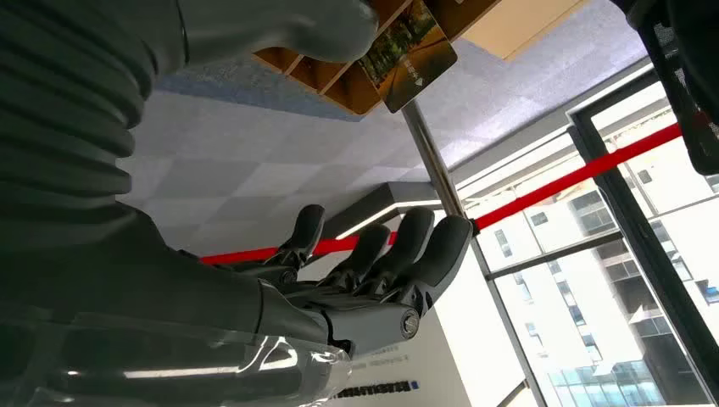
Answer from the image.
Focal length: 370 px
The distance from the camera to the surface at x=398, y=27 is 20.5 centimetres.
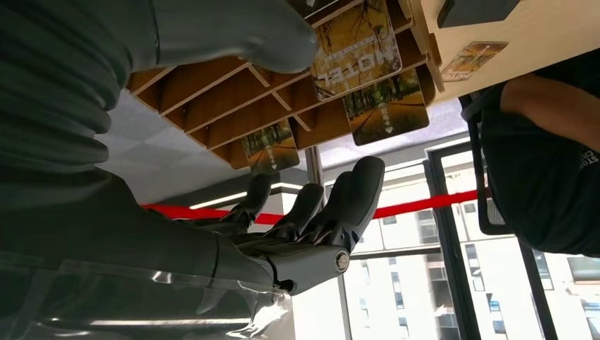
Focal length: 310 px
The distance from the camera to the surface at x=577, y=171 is 50.0 centimetres.
